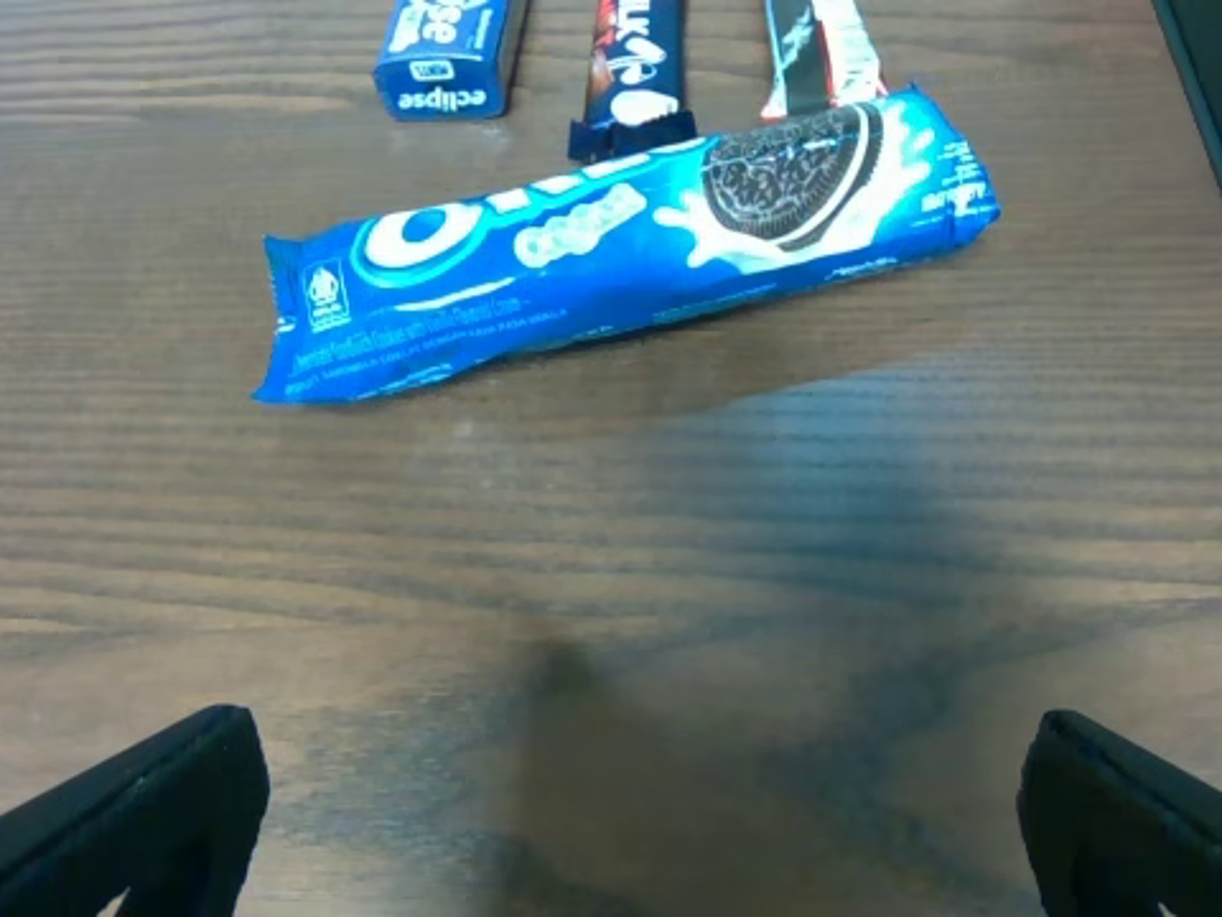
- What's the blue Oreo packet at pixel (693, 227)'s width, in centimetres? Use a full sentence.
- Width-wise, the blue Oreo packet at pixel (693, 227) comes in at 4 centimetres.
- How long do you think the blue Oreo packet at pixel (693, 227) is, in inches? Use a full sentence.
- Along its longest axis, the blue Oreo packet at pixel (693, 227) measures 7 inches.
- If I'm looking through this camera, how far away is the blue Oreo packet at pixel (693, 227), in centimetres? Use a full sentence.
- The range from the camera to the blue Oreo packet at pixel (693, 227) is 19 centimetres.
